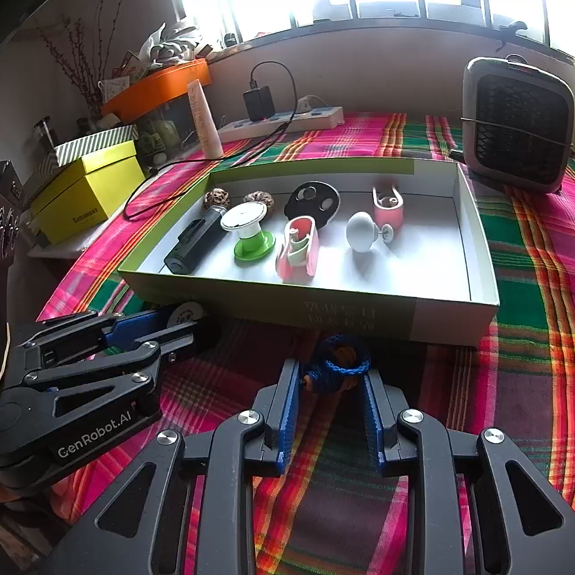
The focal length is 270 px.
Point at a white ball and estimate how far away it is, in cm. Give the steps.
Pixel: (362, 232)
Opposite edges: (351, 216), (370, 248)
Size in pixels = sqrt((370 - 351)^2 + (248 - 216)^2) = 37 px
Physical size ≈ 2.3 cm
Distance from the camera = focal length * physical size / size in pixels = 270 * 2.3 / 37 = 16.8 cm
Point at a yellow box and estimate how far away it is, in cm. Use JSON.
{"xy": [116, 176], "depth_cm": 35.0}
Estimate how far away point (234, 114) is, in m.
0.54
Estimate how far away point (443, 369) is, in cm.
12.1
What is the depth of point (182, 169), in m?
0.39
